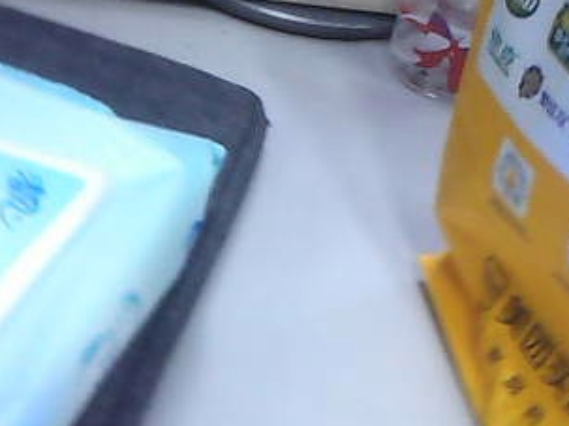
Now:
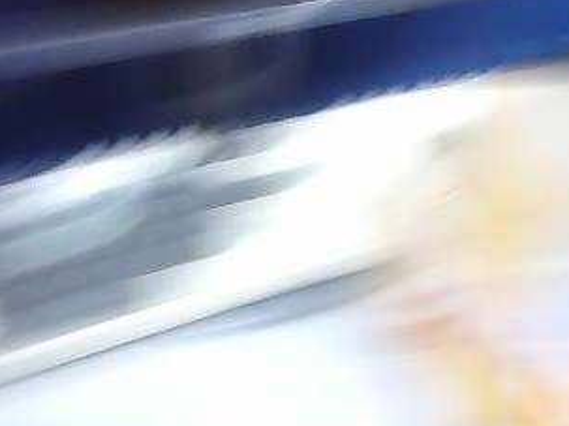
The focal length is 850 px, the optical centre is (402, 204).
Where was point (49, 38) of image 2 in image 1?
out of view
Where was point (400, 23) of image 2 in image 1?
out of view
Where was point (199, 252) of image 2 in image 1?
out of view
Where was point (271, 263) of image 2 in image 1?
out of view
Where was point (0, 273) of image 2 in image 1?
out of view
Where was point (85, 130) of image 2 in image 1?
out of view
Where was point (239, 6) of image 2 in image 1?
out of view
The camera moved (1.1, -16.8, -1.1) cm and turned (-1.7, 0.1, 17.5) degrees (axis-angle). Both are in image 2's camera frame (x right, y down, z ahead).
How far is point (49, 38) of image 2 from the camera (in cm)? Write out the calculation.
Same point in image 1: out of view, so can't triangulate
Depth ≈ 43.3 cm
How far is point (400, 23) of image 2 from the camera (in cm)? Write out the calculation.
Same point in image 1: out of view, so can't triangulate
Depth ≈ 70.4 cm
